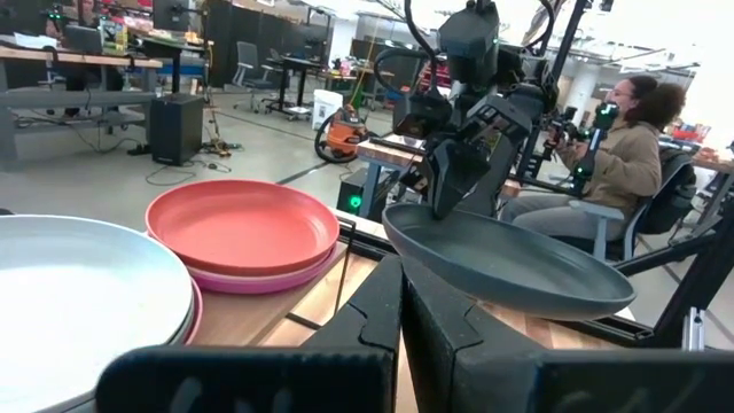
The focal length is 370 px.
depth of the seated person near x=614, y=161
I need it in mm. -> 1769 millimeters.
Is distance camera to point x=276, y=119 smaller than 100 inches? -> No.
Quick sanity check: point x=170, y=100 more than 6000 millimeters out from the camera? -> No.
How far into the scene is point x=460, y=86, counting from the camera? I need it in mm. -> 443 millimeters.
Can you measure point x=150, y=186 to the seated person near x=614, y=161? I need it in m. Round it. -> 3.08 meters.
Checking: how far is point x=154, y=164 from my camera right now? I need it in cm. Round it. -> 329 centimeters.
